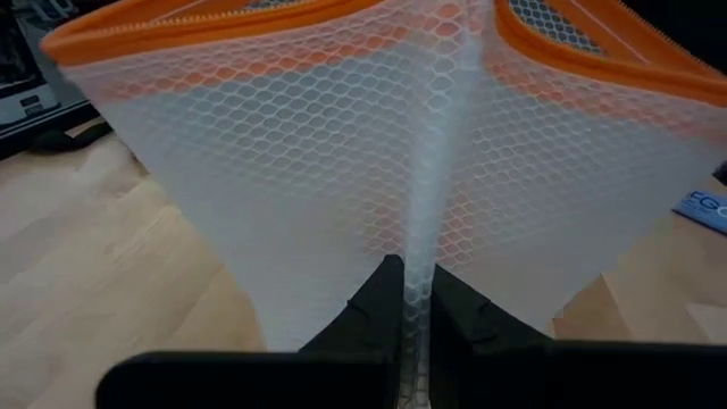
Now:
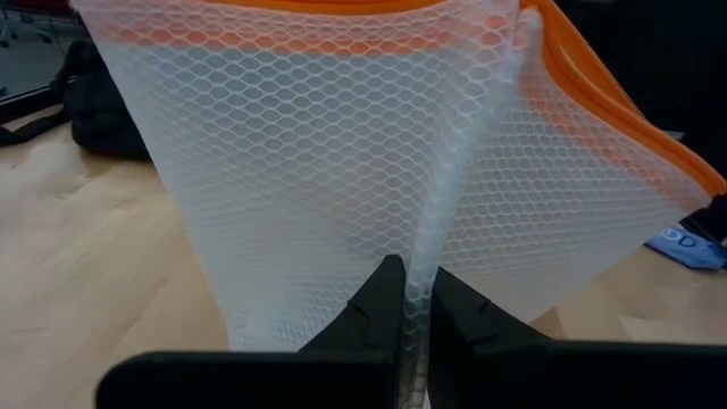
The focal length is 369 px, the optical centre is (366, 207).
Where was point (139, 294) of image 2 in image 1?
[194, 283]
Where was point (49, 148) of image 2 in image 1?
[105, 151]
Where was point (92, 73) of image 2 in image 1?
hidden
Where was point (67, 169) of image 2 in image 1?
[121, 170]
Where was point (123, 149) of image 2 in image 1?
hidden
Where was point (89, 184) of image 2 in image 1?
[141, 183]
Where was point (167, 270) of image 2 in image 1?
[218, 261]
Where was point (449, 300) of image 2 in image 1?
on the gripper
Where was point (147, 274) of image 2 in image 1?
[200, 264]
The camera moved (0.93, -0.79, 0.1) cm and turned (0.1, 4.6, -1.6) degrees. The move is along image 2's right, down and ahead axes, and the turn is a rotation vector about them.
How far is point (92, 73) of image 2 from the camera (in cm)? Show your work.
Match in image 1: hidden, so can't triangulate
Depth by eye ≈ 37.9 cm
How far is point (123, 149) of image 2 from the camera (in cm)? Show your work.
Match in image 1: hidden, so can't triangulate
Depth by eye ≈ 35.8 cm
